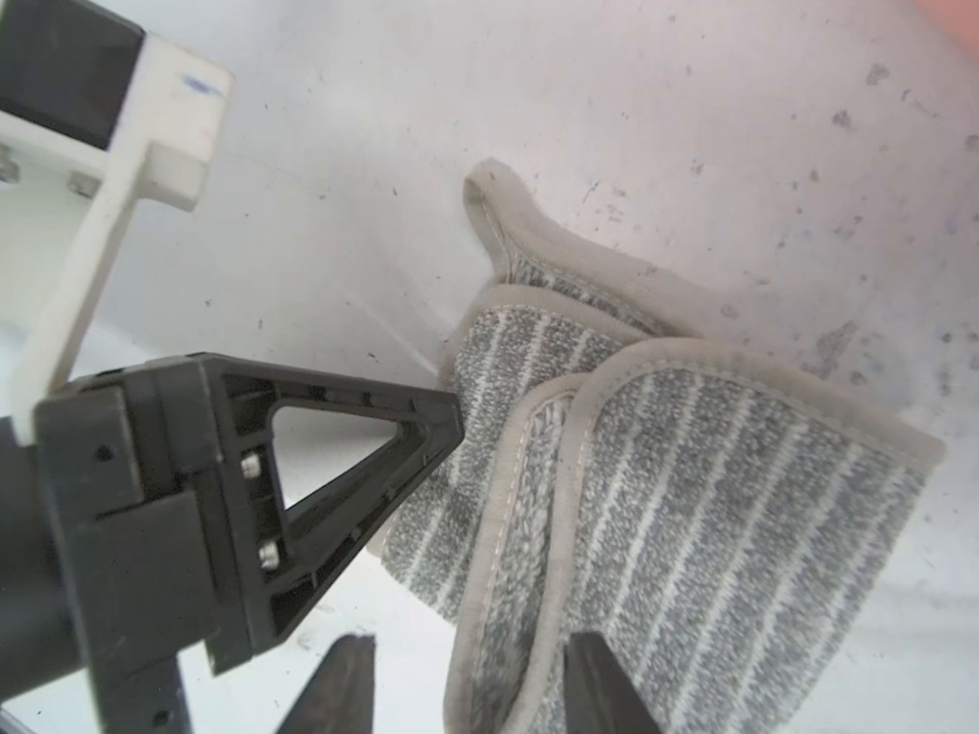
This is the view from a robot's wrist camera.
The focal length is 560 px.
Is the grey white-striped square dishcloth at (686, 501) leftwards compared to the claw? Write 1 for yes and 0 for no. 0
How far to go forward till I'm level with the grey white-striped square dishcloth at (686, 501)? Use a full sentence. The along-axis distance from the fingertips to the grey white-striped square dishcloth at (686, 501) works out to 59 mm.
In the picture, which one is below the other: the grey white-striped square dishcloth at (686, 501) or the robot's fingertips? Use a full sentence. In the picture, the robot's fingertips are below the grey white-striped square dishcloth at (686, 501).
